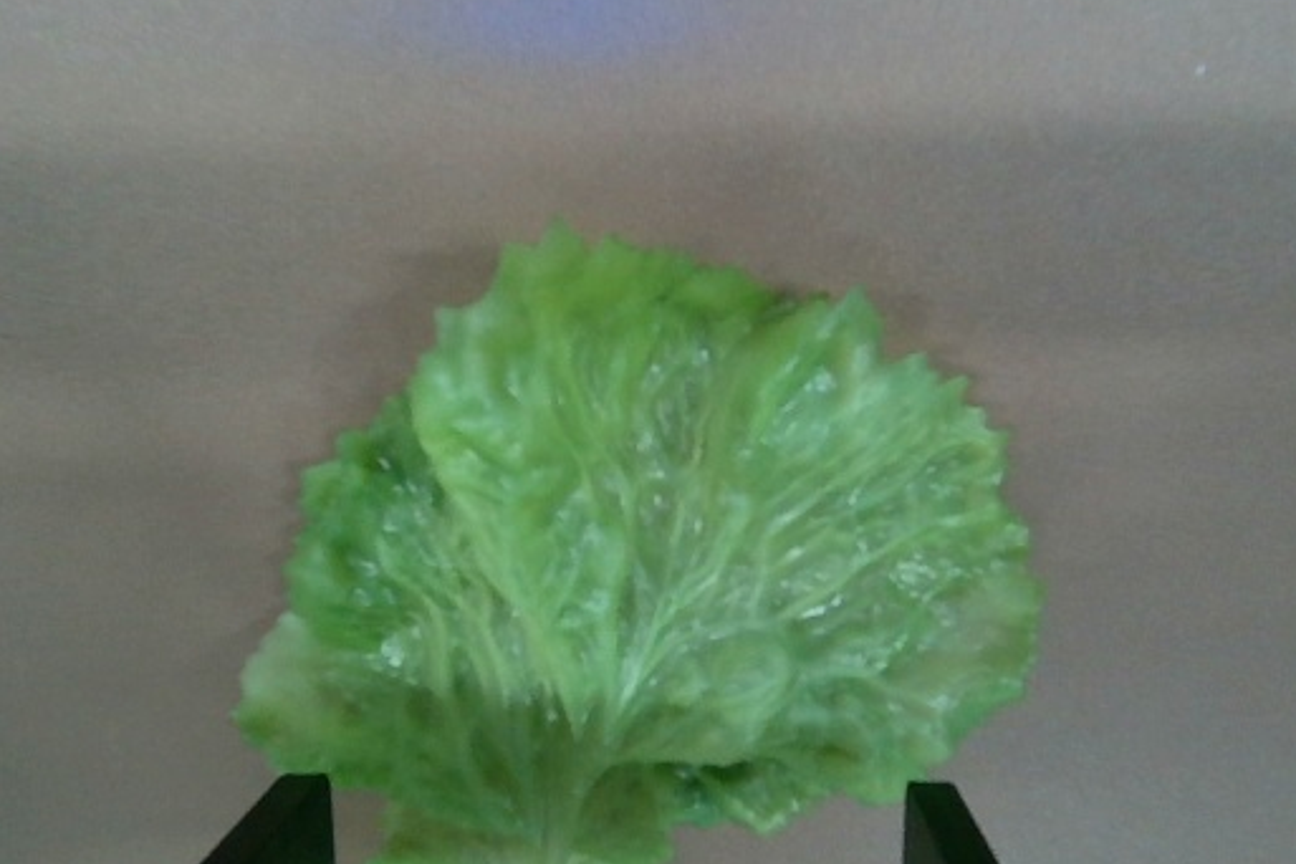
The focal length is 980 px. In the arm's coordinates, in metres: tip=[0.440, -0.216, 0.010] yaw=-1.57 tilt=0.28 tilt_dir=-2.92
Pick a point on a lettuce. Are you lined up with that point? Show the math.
Lettuce: pixel (670, 559)
Going straight down, the gripper lands at: (626, 805)
Offset right in the image ≈ 0.009 m
Offset up in the image ≈ 0.048 m
Image right, in the arm's axes = (cos(yaw), sin(yaw)) = (cos(-1.57), sin(-1.57)) = (0.001, -1.000)
Image up, in the arm's axes = (-sin(yaw), cos(yaw)) = (1.000, 0.001)
Move = offset right * image right + offset up * image up = 0.009 * (0.001, -1.000) + 0.048 * (1.000, 0.001) = (0.048, -0.009) m
Target = tip + move = (0.440, -0.216) + (0.048, -0.009) = (0.488, -0.225) m
Distance to move = sqrt(0.048^2 + (-0.009)^2) = 0.049 m
Lined up (within 0.02 m)? 0.049 >= 0.02, so no
